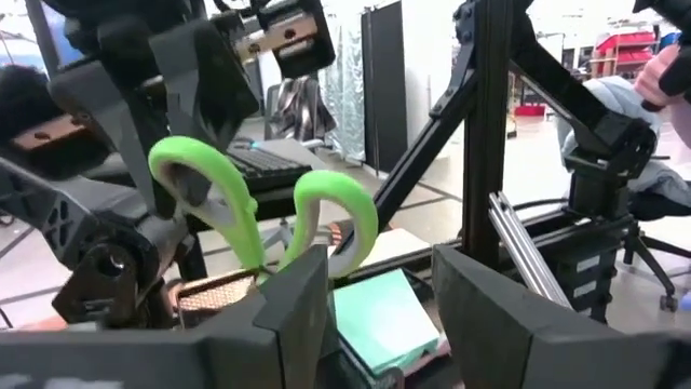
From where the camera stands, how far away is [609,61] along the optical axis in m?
3.771

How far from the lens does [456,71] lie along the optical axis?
346 mm

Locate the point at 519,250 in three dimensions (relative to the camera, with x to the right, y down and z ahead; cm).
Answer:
(17.9, 5.4, 36.4)

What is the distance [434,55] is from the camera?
3.223 m

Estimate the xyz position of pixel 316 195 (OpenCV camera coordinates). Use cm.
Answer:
(-1.1, -0.1, 12.3)

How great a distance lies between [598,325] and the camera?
6.0 centimetres

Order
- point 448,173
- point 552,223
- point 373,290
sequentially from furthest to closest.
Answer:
1. point 448,173
2. point 552,223
3. point 373,290

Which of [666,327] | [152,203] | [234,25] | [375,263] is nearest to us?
[152,203]

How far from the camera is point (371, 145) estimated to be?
3.623m

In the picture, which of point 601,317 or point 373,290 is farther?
point 601,317

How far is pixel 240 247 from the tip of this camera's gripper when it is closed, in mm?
77

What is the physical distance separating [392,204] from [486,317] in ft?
0.870

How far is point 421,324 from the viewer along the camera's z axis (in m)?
0.288

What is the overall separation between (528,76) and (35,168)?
19.61 inches

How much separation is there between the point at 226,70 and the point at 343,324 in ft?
0.702

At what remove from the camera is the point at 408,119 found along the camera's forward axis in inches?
138.48

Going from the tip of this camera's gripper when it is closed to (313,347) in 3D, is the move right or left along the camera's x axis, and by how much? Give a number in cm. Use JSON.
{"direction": "left", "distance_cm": 1.8}

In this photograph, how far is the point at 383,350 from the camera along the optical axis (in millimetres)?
272

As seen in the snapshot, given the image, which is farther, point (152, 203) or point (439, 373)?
point (439, 373)

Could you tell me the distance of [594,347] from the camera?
1.77 inches

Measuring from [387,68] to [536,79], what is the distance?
3122 mm

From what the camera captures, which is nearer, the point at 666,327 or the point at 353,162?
the point at 666,327

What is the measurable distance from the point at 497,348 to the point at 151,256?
258mm

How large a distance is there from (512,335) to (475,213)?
1.134 ft

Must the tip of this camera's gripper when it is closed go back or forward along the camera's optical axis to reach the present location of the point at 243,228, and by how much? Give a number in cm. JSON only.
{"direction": "forward", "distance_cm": 3.9}

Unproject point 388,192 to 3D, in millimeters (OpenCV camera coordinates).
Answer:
(38, -5, 337)

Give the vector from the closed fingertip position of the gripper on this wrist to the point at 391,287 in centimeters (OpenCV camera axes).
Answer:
(2.9, 6.3, 21.0)
